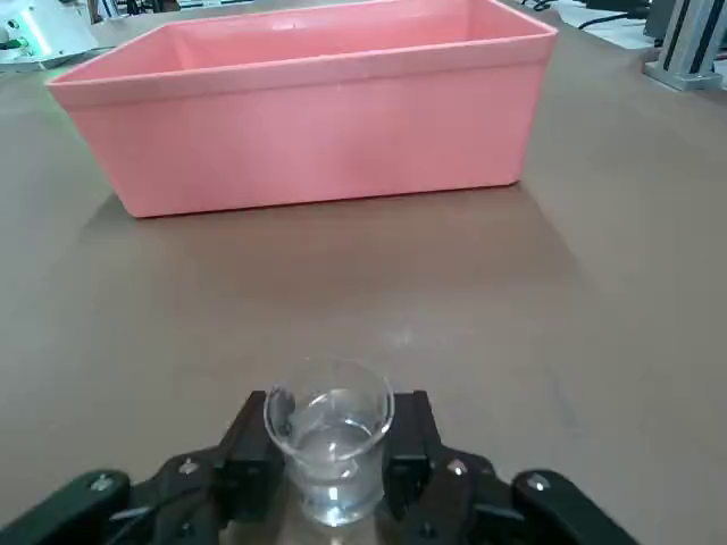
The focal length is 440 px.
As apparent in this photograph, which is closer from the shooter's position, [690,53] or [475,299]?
[475,299]

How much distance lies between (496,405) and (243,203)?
0.233 meters

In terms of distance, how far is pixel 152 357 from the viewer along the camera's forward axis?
0.221 metres

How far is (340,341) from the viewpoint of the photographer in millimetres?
220

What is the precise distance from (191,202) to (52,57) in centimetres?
80.5

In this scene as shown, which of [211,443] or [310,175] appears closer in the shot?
[211,443]

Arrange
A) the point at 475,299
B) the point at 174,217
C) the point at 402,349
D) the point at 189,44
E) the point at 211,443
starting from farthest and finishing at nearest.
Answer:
the point at 189,44
the point at 174,217
the point at 475,299
the point at 402,349
the point at 211,443

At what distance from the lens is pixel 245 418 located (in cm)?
13.0

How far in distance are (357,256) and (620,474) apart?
0.574 ft

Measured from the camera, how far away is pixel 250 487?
0.371 feet

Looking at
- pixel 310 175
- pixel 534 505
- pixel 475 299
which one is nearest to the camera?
pixel 534 505

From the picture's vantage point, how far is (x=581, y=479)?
0.156 metres

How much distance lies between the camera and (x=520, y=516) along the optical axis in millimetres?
94

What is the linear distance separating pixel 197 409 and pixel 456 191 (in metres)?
0.232

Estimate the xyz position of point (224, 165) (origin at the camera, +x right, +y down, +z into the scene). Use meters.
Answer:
(-0.099, -0.078, 0.305)

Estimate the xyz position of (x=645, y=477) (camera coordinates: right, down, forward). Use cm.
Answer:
(9.9, 7.1, 15.5)

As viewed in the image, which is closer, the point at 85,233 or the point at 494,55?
the point at 494,55

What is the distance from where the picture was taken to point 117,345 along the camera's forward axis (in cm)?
23.0

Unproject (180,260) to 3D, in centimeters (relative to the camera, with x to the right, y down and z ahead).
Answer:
(-12.3, -1.1, 28.8)

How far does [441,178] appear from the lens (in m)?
0.319

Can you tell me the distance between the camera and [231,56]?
469 mm

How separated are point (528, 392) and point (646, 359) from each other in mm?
58

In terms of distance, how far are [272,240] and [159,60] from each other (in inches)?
10.04
